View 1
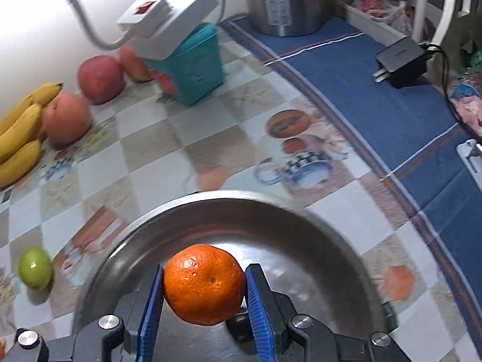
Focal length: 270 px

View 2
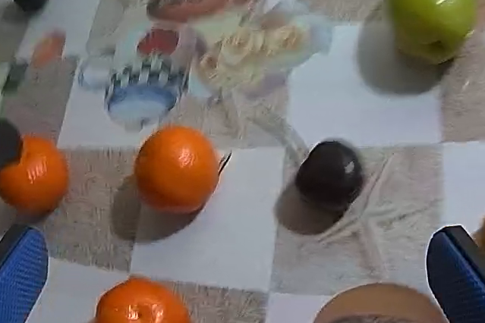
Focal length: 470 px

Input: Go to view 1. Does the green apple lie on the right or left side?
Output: left
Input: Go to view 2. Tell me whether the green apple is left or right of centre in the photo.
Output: right
